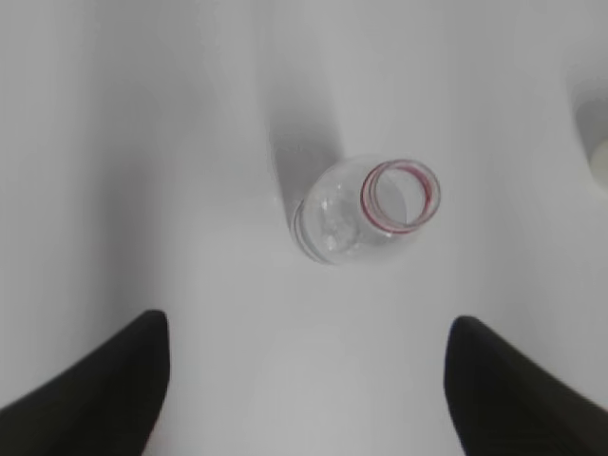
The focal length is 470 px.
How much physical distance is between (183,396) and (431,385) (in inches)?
8.08

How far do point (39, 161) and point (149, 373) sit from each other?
13.97 inches

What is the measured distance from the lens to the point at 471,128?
435mm

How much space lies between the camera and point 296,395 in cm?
38.6

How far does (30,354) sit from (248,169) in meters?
0.23

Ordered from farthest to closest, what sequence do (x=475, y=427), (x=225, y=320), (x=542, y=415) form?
(x=225, y=320), (x=475, y=427), (x=542, y=415)

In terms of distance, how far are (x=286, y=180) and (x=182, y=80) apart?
12.9 centimetres

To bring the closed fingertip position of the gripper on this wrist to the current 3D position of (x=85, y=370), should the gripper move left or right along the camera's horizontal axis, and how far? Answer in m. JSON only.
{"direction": "left", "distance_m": 0.043}

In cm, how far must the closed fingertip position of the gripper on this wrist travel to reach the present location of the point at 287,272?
28.1

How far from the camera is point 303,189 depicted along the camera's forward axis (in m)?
0.41

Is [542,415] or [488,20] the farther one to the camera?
[488,20]

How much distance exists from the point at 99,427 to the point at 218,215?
32.4 cm

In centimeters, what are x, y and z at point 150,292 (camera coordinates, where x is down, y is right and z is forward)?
(6.6, -12.7, 38.8)

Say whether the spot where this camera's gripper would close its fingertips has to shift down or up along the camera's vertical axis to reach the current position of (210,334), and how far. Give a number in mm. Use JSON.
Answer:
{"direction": "down", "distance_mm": 69}

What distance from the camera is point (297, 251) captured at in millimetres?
404

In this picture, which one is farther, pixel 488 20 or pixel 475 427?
pixel 488 20

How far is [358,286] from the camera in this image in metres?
0.40

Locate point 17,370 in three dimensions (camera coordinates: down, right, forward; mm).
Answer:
(125, -225, 370)

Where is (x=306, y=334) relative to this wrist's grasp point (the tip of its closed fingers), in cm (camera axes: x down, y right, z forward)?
(7.1, 0.0, 27.4)

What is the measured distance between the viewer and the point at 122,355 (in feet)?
0.30

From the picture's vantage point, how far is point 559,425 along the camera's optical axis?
7.5 centimetres

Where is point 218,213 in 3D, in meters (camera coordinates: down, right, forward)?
(0.001, -0.074, 0.402)

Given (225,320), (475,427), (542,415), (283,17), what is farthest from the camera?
(283,17)

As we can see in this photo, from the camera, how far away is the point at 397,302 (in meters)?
0.41

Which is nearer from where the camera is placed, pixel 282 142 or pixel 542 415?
pixel 542 415

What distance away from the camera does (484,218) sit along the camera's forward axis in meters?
0.42

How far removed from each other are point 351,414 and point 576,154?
1.023ft
